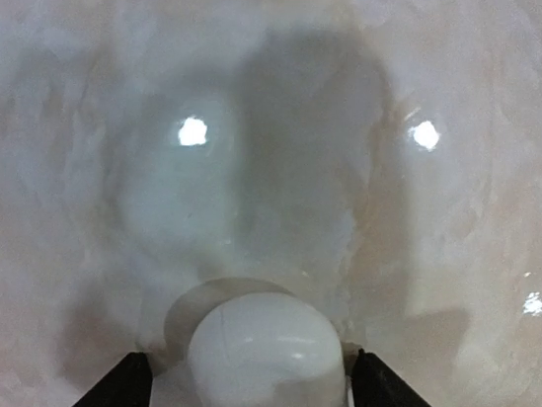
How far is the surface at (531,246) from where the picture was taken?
Somewhere near 0.093 meters.
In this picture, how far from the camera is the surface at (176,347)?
It's 0.092 meters away.
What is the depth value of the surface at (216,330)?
Roughly 0.081 meters from the viewpoint.
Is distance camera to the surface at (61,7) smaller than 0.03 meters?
No.
